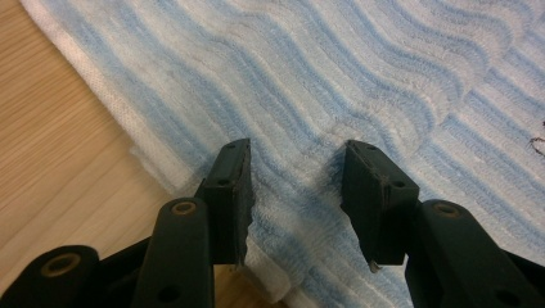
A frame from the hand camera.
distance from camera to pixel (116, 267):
2.4 inches
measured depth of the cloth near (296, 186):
3.7 inches
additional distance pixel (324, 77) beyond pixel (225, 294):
0.8 inches
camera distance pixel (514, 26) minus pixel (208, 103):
1.5 inches
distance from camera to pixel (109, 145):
3.9 inches
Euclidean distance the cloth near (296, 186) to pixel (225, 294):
1.7 inches
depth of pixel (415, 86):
4.4 inches
